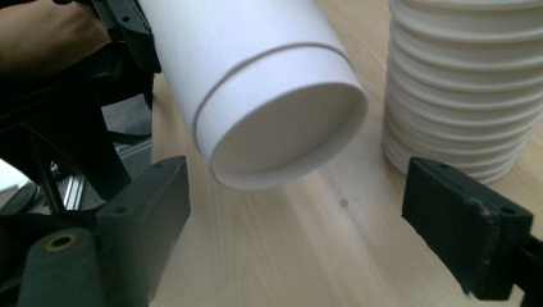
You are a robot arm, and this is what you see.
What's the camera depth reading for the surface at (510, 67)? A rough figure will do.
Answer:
Depth: 5 in.
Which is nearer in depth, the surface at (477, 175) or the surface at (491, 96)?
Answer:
Should be the surface at (491, 96).
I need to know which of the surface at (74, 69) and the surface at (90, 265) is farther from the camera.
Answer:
I'd go with the surface at (74, 69).
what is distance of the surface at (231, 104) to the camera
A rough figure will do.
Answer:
Looks like 3 in.
